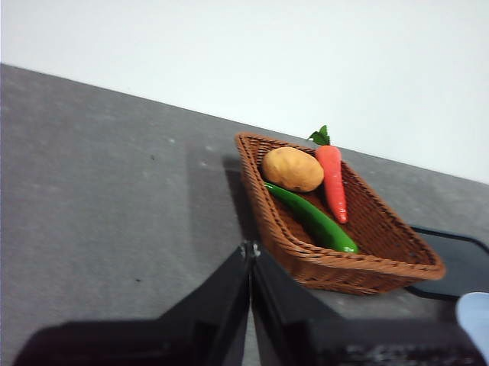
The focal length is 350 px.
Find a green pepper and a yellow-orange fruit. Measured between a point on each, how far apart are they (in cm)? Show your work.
Green pepper: at (312, 218), depth ≈ 41.4 cm
Yellow-orange fruit: at (292, 168), depth ≈ 49.0 cm
Offset across the image ≈ 6.4 cm
Depth offset = 49.0 − 41.4 = 7.6 cm
Distance = √(offset across the image² + depth offset²) = √(6.4² + 7.6²) = 9.9 cm
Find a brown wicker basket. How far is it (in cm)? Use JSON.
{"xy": [397, 264], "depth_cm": 32.9}
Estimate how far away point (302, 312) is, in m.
0.081
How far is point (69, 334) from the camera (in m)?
0.054
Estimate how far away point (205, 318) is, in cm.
7.8
